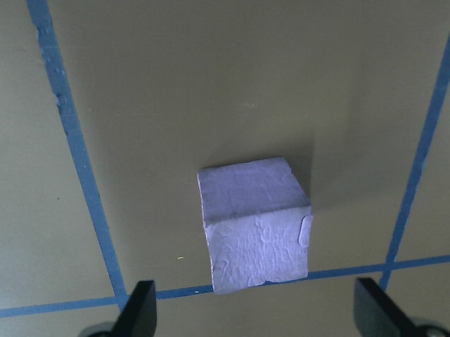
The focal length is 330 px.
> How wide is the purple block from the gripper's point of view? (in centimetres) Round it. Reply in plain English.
To grasp the purple block, the gripper must open about 6 cm.
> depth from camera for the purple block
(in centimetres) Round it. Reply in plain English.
From the viewpoint of this photo, the purple block is 18 cm away.
